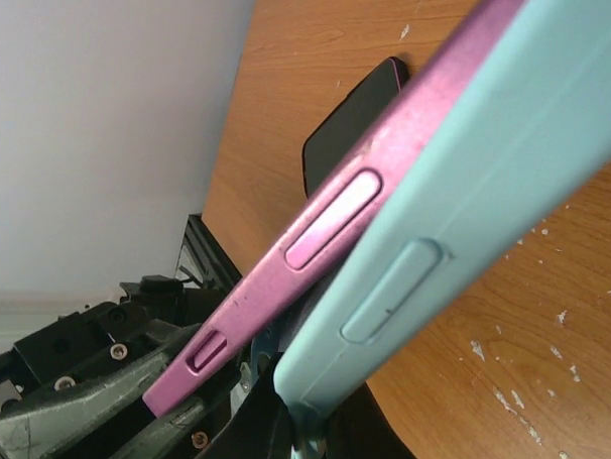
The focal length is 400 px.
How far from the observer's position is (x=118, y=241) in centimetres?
79.0

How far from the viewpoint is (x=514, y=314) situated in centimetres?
22.5

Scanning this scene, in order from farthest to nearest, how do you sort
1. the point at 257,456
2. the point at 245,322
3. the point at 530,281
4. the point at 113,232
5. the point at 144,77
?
the point at 113,232
the point at 144,77
the point at 530,281
the point at 245,322
the point at 257,456

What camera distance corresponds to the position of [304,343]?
0.221ft

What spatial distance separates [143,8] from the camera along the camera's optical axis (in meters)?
0.665

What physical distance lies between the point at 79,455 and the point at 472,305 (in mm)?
219

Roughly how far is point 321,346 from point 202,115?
77.3 cm

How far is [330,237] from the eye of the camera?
0.213 feet

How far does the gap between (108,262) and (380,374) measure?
0.670 m

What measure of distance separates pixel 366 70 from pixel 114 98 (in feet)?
1.690

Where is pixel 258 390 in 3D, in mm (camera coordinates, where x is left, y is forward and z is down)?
(8, 69, 29)

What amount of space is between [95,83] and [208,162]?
241mm

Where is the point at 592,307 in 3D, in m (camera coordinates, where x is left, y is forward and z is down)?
(-0.142, 0.193, 0.039)

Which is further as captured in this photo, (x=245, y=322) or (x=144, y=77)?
(x=144, y=77)

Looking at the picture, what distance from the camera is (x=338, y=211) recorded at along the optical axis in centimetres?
6.3

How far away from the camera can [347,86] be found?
39.9cm

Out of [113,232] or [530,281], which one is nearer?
[530,281]

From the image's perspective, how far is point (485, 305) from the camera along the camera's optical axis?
24.1 cm

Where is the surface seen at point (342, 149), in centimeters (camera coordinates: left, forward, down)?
(-3.4, 37.0, -7.4)

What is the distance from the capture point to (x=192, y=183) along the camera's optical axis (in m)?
0.812

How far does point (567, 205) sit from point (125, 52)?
0.711 metres

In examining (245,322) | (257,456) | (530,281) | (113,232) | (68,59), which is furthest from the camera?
(113,232)

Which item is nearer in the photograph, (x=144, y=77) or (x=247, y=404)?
(x=247, y=404)
